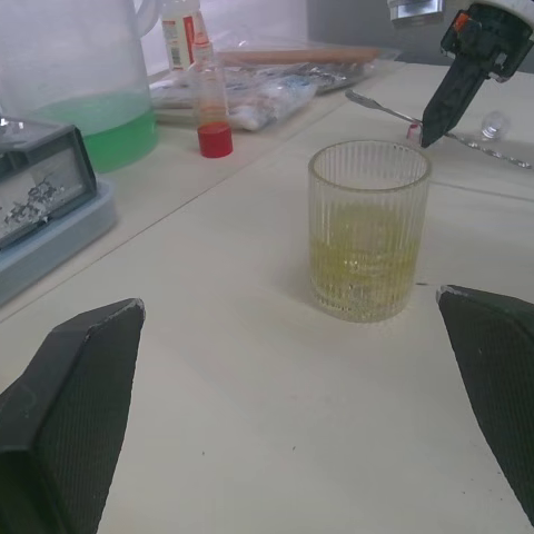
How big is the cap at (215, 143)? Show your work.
Real span ≈ 3.7 cm
Edge pixels: (213, 122), (217, 157)
Span in pixels = √((217 - 213)² + (157 - 122)²) = 35 px
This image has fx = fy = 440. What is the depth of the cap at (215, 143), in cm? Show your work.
Distance from the camera = focal length · real span / span in pixels = 440 · 3.7 / 35 = 46.5 cm
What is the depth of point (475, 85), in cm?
35.5
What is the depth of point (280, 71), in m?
0.630
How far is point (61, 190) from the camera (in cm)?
34.7
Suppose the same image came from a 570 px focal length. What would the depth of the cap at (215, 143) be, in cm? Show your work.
Distance from the camera = focal length · real span / span in pixels = 570 · 3.7 / 35 = 60.3 cm
